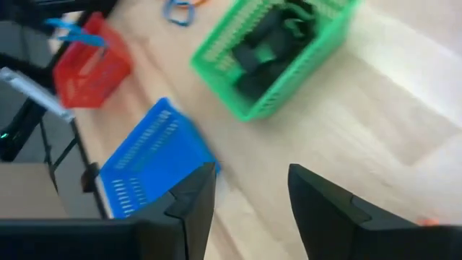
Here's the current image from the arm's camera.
**Would you say the green basket at (214, 63) is less than 0.1 meters from the gripper's fingertips?**
No

**How far away along the pointing direction is the blue basket at (162, 151) from the gripper fingertips? Use a full sentence.**
The fingertips would come level with the blue basket at (162, 151) after a forward move of 0.216 meters.

**In this wrist-cam shot, is the blue basket at (162, 151) on the left or the right side of the fingers? Use a full sentence.**
Compared with the jaws, the blue basket at (162, 151) is off to the left.

